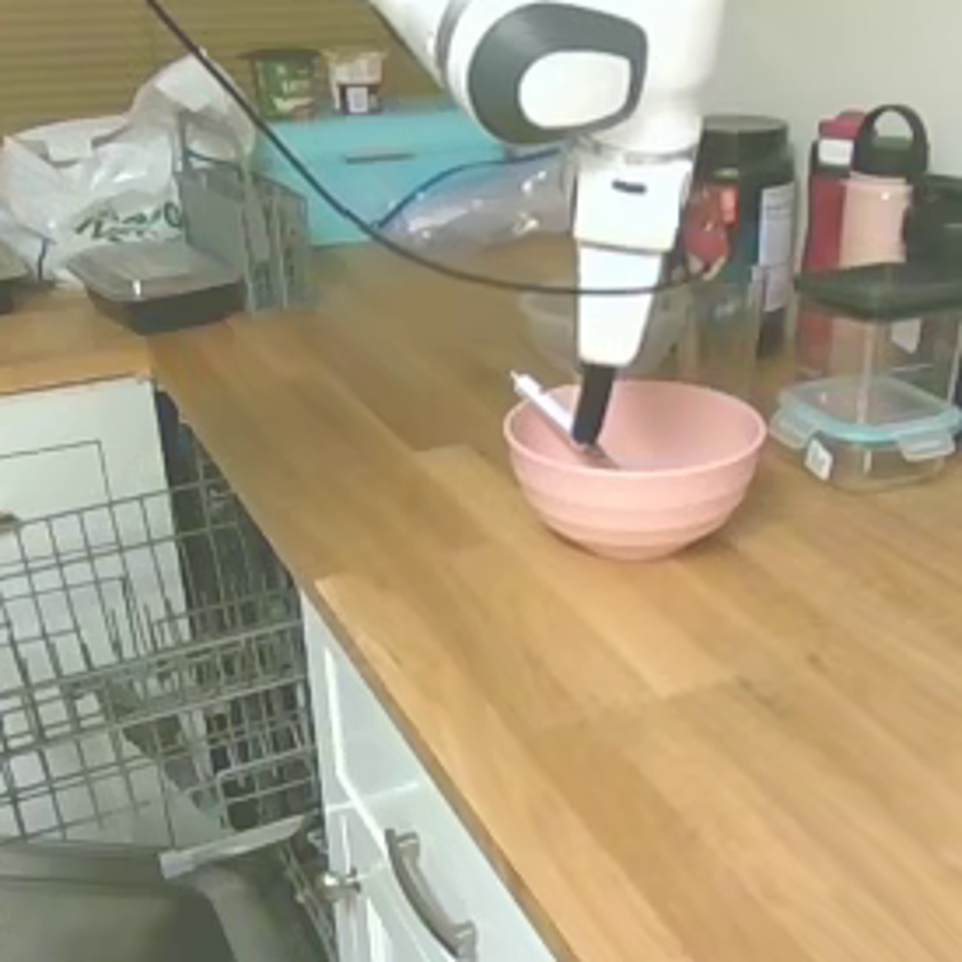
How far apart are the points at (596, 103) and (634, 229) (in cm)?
7.9
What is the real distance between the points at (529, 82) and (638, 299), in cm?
15.0
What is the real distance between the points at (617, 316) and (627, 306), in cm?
1.0
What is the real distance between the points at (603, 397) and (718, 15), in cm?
25.8
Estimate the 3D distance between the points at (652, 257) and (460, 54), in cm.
16.8
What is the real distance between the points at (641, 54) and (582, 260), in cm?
12.5
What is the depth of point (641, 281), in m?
0.849
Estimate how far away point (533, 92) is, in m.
0.769
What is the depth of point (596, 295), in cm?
85.3
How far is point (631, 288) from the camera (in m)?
0.850
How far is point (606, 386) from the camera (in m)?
0.946
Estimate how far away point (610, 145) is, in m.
0.847
